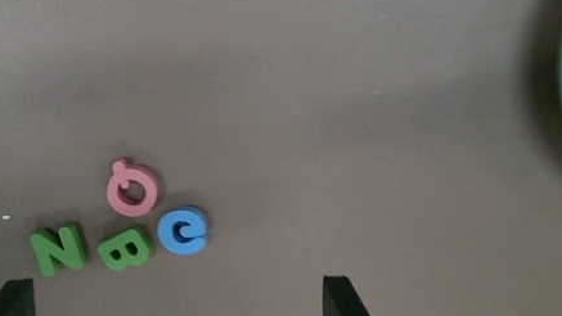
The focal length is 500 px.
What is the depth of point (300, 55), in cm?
30.0
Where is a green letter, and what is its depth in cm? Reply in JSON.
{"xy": [63, 248], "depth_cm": 33.0}
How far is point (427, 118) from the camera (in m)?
0.30
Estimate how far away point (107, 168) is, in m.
0.32
